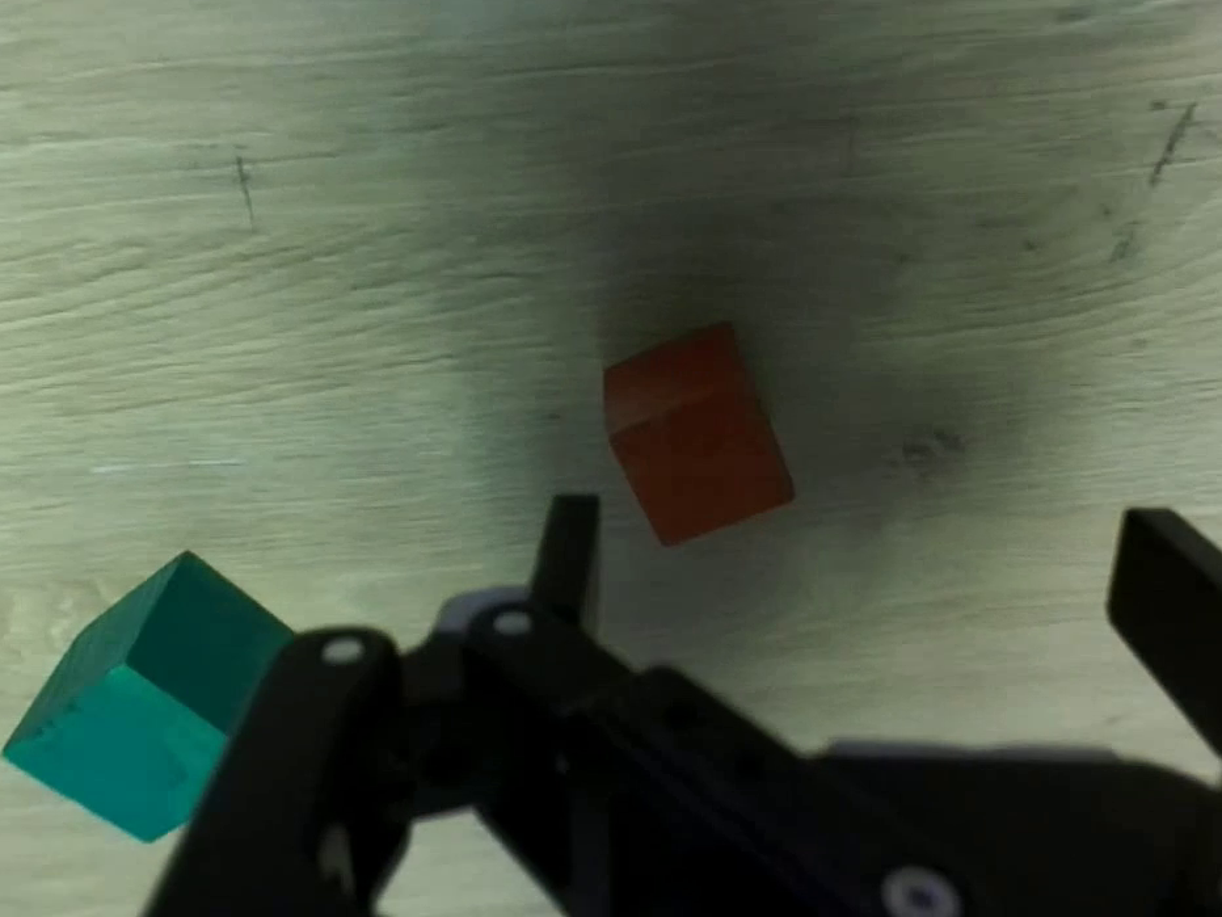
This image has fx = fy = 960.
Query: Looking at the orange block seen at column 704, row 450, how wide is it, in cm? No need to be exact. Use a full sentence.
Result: The estimated width of the orange block seen at column 704, row 450 is 4 cm.
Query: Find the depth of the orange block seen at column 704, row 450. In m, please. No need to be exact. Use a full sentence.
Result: In this image, the depth of the orange block seen at column 704, row 450 is roughly 0.24 m.
